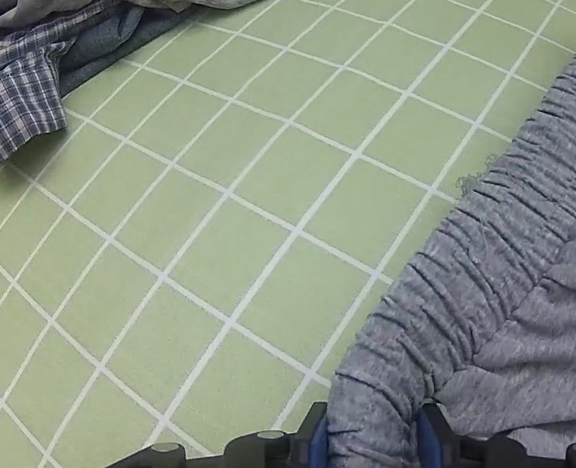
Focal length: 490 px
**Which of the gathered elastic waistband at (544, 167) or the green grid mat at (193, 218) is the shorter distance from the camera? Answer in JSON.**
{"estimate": "gathered elastic waistband"}

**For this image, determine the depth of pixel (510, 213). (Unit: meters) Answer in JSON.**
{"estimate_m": 0.160}

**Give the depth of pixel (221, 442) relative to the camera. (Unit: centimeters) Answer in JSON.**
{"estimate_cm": 16.3}

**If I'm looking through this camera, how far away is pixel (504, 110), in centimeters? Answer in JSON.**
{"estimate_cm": 21.6}

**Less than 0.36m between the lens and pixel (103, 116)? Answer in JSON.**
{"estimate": true}

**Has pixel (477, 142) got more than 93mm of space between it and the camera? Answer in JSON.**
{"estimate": true}

